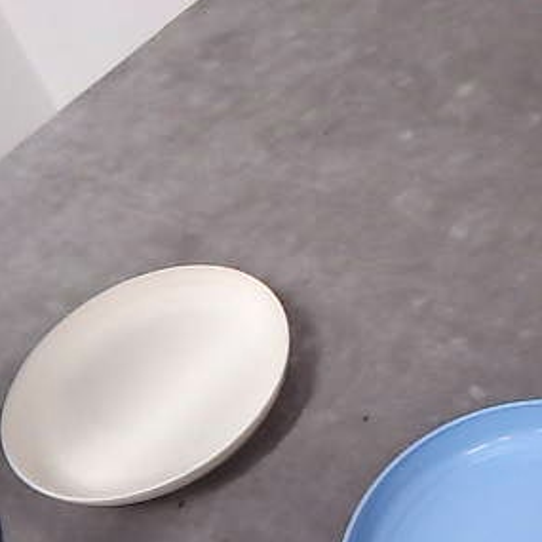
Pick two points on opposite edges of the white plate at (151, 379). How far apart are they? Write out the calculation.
Actual size ≈ 19.8 cm
Edge pixels: (5, 458), (285, 317)
Apparent size = √((285 − 5)² + (458 − 317)²) = 313 px
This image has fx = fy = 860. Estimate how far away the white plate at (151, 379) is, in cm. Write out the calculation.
Distance from the camera = focal length × actual size ÷ apparent size = 860 × 19.8 ÷ 313 = 54.4 cm
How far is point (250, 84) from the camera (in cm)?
83.3
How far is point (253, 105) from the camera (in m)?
0.81
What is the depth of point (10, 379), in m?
0.64
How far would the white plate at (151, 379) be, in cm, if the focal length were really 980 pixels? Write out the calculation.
Distance from the camera = focal length × actual size ÷ apparent size = 980 × 19.8 ÷ 313 = 62.0 cm
